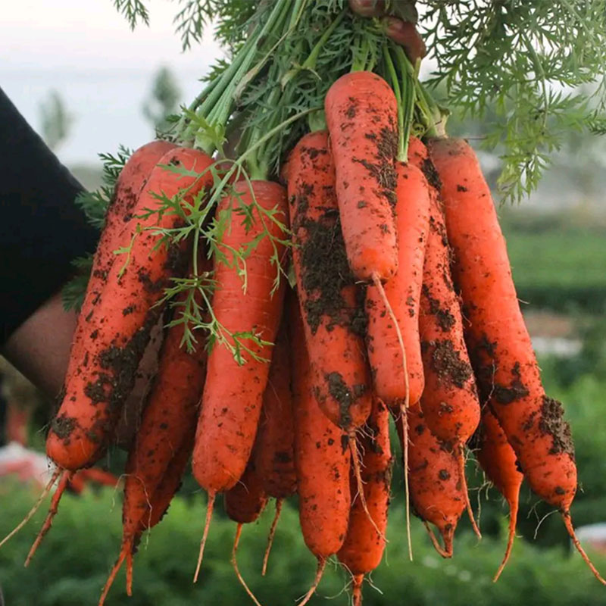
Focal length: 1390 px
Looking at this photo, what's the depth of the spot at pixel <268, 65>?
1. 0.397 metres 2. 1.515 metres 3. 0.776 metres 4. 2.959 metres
3.
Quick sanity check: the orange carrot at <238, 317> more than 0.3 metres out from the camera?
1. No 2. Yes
2.
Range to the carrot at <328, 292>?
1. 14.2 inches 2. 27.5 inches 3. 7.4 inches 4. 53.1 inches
2.
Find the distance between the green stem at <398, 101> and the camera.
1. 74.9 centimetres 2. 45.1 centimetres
1.
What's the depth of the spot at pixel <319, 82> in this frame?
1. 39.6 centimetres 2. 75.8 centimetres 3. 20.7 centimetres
2.
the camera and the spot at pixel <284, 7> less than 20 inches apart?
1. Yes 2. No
2.
